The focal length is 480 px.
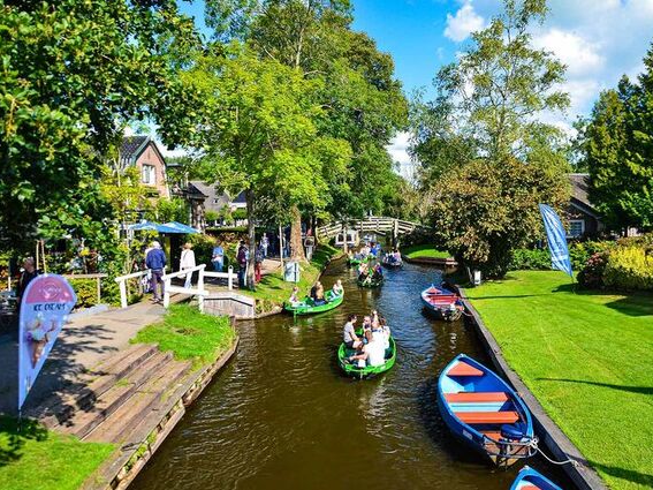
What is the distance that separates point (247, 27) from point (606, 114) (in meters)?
28.4

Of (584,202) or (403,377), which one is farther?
(584,202)

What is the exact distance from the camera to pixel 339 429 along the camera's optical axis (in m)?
12.2

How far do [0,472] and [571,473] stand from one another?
33.2 ft

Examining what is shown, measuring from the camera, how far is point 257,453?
11039mm

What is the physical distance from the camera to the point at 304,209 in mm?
36422

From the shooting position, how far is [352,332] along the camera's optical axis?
17436 millimetres

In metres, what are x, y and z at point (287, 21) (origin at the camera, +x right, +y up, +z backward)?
(-2.59, 14.84, -32.10)

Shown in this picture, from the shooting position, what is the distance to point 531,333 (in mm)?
17566

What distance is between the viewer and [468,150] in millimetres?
40920

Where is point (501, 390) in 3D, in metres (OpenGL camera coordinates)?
(4.50, -3.73, -12.31)

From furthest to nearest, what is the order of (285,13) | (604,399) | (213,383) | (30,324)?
(285,13), (213,383), (604,399), (30,324)

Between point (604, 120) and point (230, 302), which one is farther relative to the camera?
point (604, 120)

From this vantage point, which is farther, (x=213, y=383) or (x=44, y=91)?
(x=213, y=383)

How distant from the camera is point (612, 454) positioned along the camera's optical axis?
9.16m

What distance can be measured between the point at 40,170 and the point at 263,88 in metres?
16.7

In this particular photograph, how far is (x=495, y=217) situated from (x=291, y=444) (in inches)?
725

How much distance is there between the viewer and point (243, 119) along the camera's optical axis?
21967mm

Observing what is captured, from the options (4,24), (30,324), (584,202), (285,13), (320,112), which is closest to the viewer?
(4,24)

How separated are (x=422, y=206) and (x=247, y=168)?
5096cm

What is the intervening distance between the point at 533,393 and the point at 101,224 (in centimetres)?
1093

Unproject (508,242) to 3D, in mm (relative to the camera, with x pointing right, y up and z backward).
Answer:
(10183, 130, -26758)

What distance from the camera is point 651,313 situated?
18.3m
